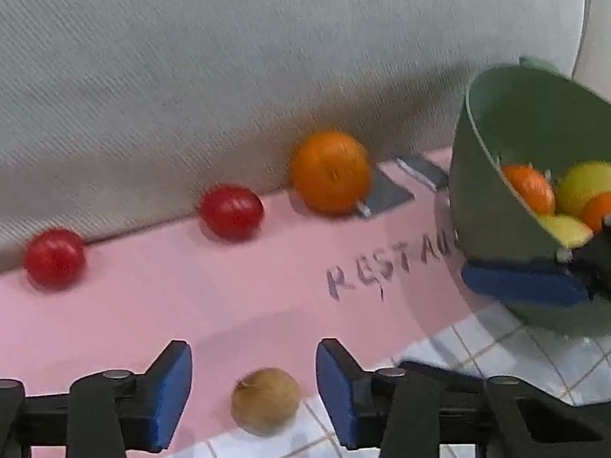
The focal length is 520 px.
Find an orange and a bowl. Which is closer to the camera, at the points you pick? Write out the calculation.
Orange: at (331, 170), depth ~ 28.0 cm
Bowl: at (514, 128), depth ~ 32.9 cm
Comparison: 28.0 < 32.9
Closer to the camera: orange
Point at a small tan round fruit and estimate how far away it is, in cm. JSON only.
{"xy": [265, 401], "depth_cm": 19.4}
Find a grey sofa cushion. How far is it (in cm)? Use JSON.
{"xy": [113, 10], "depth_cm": 21.0}
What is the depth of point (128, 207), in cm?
26.4
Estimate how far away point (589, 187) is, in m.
0.28
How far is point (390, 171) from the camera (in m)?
0.33
